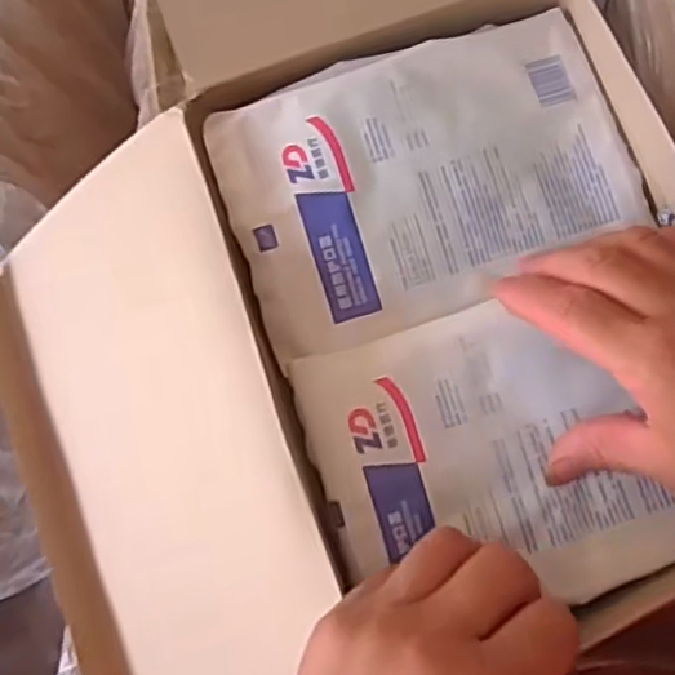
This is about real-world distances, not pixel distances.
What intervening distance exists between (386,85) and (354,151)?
3.5 centimetres

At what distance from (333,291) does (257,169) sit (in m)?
0.065

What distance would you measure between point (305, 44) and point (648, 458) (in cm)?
23.8

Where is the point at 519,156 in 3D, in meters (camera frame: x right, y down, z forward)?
(0.087, -0.086, 0.373)

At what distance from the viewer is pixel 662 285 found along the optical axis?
310 millimetres

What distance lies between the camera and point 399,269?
1.230ft

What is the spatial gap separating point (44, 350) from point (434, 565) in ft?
0.849

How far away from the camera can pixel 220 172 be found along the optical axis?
0.377 metres

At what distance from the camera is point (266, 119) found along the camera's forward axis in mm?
376

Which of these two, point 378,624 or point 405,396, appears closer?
point 378,624

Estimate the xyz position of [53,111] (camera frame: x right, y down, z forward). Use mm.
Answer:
(-233, -192, 691)

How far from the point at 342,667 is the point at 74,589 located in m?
0.219

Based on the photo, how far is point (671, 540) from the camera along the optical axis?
0.349m

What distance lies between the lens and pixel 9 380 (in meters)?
0.482

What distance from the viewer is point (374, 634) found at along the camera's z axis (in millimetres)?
309

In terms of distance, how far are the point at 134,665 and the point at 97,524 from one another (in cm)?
7.2

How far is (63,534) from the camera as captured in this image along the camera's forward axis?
479 mm

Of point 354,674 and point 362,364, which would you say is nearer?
point 354,674

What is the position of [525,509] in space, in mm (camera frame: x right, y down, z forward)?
(83, 71, 368)

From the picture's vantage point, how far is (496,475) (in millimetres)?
370

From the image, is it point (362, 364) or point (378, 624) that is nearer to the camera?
point (378, 624)
